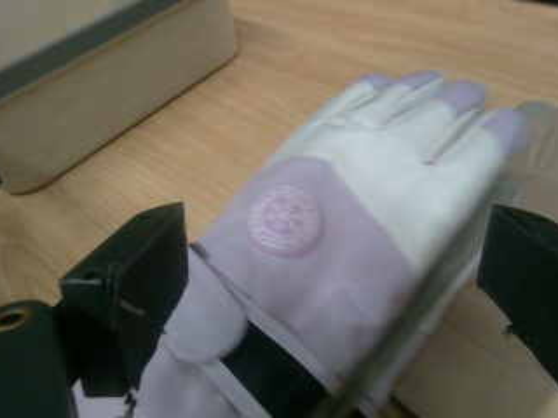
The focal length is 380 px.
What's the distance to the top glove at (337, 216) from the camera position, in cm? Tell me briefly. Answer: Around 15.8 cm.
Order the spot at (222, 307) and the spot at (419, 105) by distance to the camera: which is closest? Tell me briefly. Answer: The spot at (222, 307), it seems.
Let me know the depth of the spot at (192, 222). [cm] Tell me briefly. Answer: About 25.3 cm from the camera.
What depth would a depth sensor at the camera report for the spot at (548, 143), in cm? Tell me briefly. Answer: Looks like 23.8 cm.
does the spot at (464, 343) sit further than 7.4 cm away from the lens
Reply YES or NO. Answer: YES.
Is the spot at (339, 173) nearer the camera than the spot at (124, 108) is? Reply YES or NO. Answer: YES.
